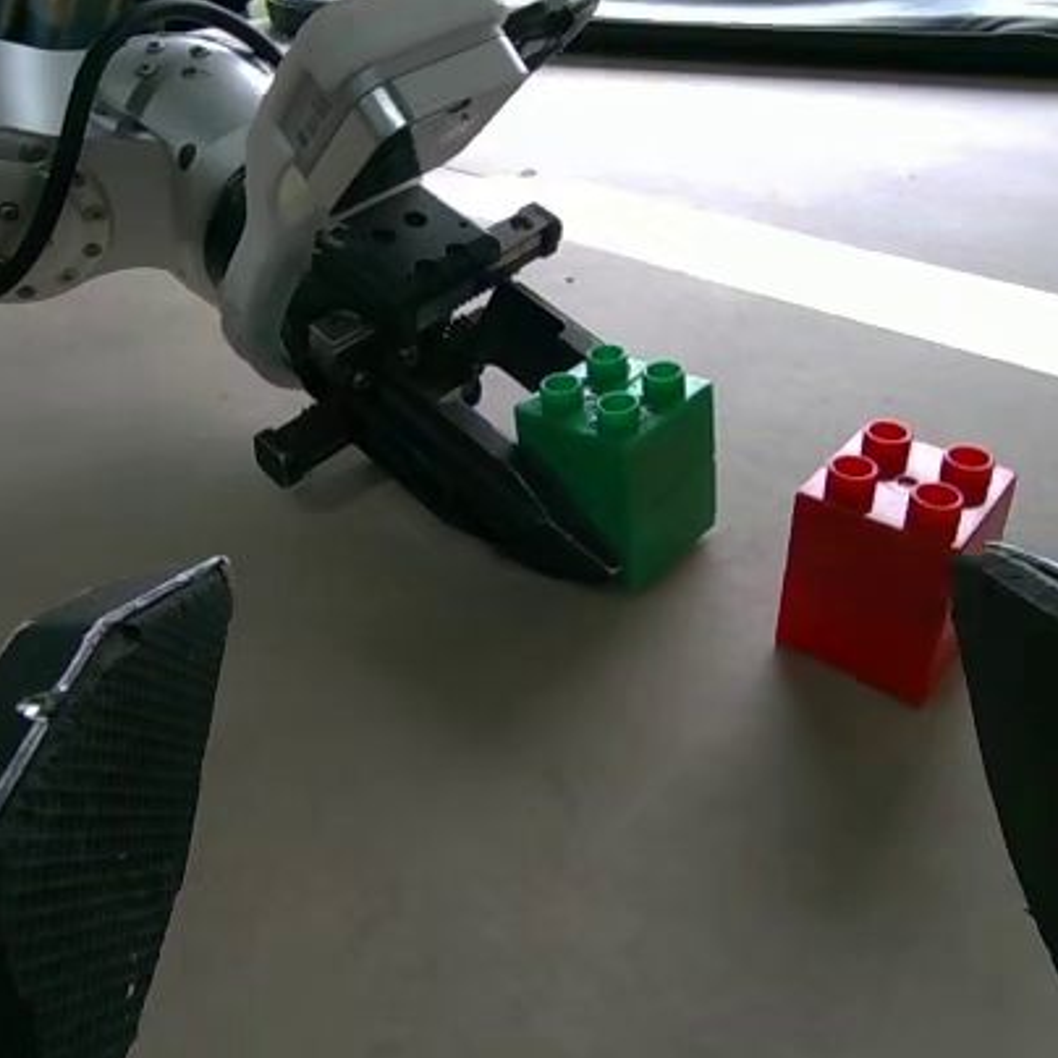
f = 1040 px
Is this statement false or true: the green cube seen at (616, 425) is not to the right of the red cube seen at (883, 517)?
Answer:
true
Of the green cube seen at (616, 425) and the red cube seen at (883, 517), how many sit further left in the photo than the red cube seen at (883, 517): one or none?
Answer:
one
